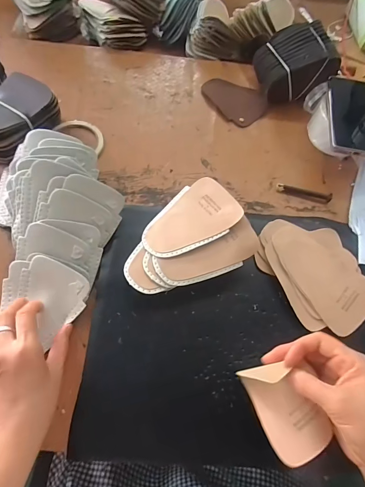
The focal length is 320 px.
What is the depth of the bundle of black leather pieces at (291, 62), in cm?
58.0
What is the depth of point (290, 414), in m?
0.293
